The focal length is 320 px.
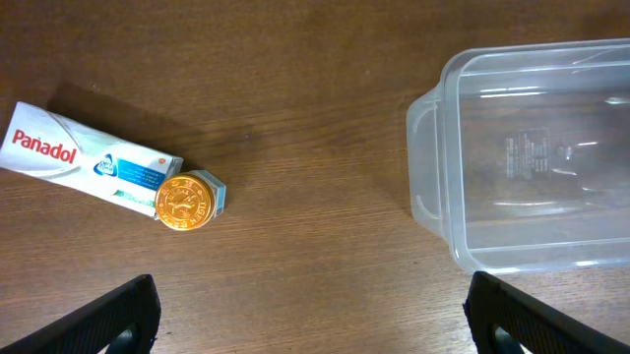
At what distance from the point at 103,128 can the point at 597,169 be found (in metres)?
0.439

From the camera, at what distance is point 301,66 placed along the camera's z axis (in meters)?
0.272

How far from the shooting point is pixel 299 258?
0.913 ft

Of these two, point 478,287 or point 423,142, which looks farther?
point 423,142

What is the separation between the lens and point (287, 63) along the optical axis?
271mm

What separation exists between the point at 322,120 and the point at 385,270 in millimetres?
144

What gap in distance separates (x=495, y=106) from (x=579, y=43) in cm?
10.2

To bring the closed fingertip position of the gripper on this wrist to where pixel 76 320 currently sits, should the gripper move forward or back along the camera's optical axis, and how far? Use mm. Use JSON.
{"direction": "back", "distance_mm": 29}

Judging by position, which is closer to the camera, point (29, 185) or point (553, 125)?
point (29, 185)

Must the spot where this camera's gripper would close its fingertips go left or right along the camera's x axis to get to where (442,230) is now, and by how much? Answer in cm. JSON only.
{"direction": "right", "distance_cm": 7.8}

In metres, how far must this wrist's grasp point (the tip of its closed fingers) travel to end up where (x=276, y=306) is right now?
0.203

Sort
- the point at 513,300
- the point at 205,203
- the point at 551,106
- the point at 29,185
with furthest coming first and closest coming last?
the point at 551,106
the point at 29,185
the point at 205,203
the point at 513,300

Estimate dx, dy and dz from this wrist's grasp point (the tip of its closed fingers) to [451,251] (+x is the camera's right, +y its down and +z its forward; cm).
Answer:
(8.1, 1.0, 9.3)

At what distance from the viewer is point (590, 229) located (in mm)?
296

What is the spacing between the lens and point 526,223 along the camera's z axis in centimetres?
29.1

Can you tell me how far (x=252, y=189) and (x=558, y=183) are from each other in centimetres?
27.8

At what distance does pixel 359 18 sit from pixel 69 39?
0.241 m

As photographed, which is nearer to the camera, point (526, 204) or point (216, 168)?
point (216, 168)

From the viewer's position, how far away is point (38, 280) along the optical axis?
0.264m

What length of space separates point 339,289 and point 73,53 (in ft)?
0.979

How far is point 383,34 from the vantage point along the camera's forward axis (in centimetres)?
27.6

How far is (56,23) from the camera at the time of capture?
0.258 m

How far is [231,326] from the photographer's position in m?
0.277

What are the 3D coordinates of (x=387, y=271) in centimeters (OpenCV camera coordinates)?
(6.3, 8.4, 28.4)

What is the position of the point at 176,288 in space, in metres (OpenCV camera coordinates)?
(-0.120, 0.095, 0.272)

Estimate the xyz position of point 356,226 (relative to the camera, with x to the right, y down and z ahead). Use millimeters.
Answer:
(35, 43, 281)

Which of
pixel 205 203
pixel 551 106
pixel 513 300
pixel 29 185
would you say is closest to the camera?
pixel 513 300
